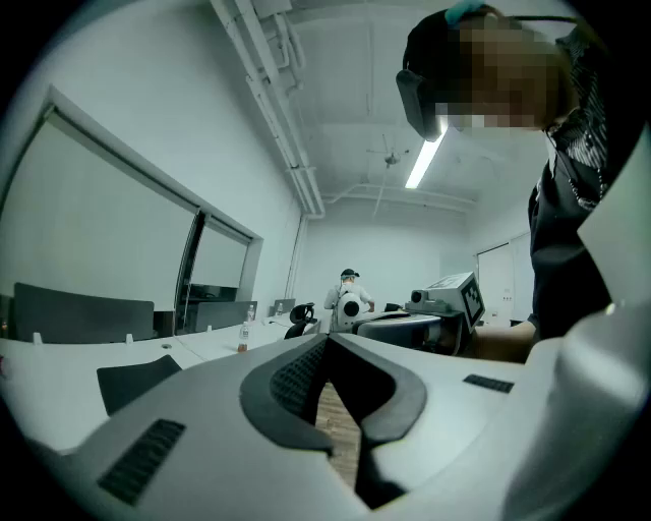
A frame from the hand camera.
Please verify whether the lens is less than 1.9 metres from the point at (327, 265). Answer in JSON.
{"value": false}
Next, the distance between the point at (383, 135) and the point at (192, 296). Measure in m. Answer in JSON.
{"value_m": 2.96}
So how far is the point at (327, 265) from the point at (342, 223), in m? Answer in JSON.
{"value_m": 0.86}
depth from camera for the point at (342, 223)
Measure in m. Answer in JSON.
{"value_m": 2.89}
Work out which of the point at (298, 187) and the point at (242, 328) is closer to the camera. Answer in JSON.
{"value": "point at (242, 328)"}
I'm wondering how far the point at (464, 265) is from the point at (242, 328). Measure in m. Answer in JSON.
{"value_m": 3.66}
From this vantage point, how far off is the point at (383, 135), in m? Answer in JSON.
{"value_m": 1.75}
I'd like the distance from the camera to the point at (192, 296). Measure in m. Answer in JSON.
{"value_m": 1.07}
